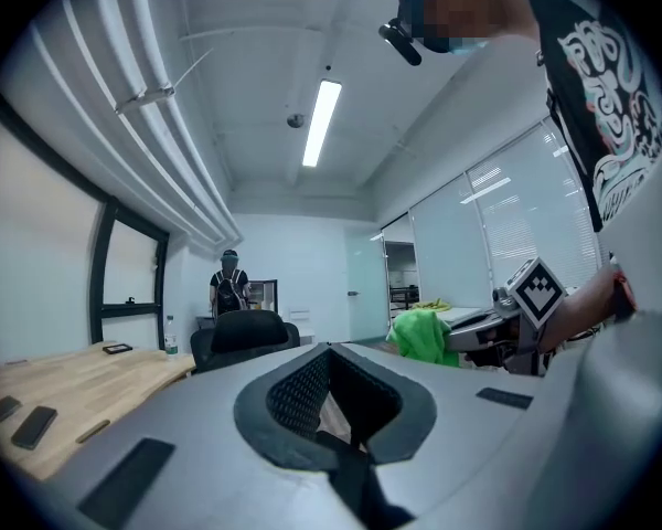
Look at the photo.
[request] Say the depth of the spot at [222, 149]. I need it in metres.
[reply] 2.13m.
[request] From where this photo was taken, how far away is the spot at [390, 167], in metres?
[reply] 2.97m.
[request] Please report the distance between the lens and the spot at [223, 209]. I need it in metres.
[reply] 1.76m.
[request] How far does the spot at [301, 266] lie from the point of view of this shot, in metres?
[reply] 3.02m.
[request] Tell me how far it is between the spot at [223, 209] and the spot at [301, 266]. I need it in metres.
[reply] 1.64m.
